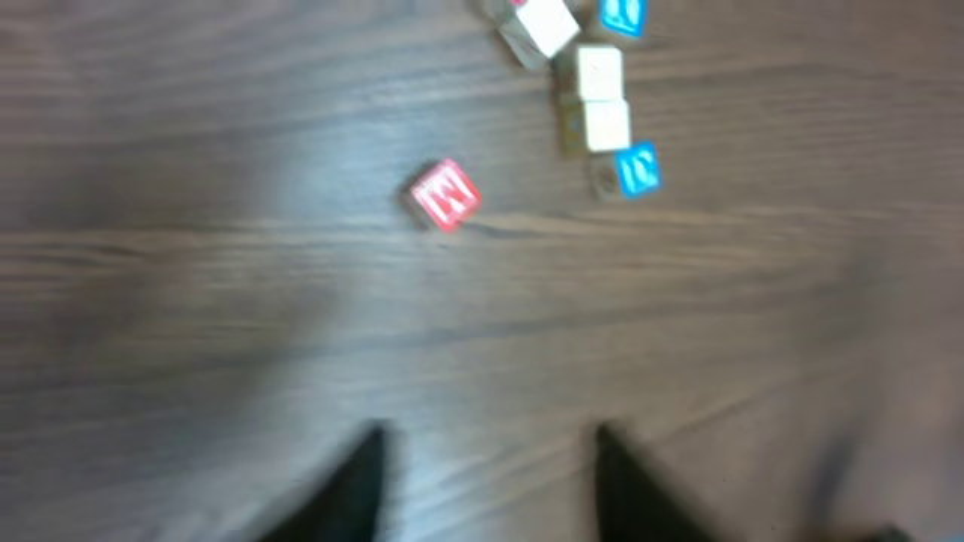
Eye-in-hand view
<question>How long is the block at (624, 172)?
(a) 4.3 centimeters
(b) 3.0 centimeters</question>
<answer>a</answer>
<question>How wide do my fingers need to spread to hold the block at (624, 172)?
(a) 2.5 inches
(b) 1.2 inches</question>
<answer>b</answer>
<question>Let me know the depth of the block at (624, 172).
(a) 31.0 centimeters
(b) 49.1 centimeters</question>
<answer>a</answer>
